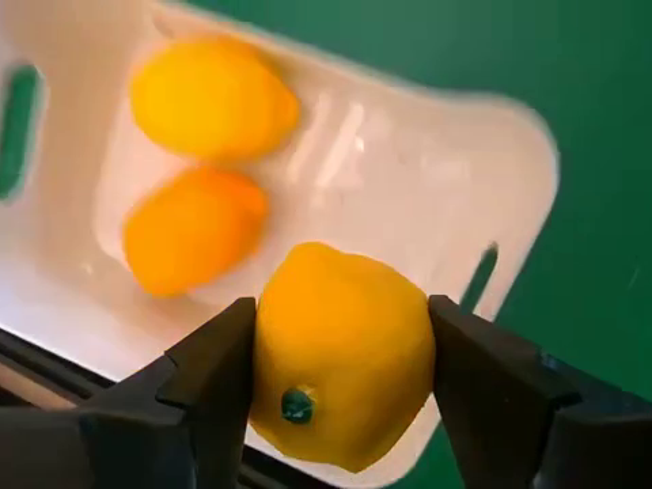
How do the spot at pixel (442, 175) and the yellow lemon at (336, 355) compare, which is closer to the camera?
the yellow lemon at (336, 355)
Depth reading at the spot at pixel (367, 139)? No need to be exact.
21cm
Depth comparison between the spot at pixel (374, 444) and the white basket at (458, 150): which is farther?
the white basket at (458, 150)
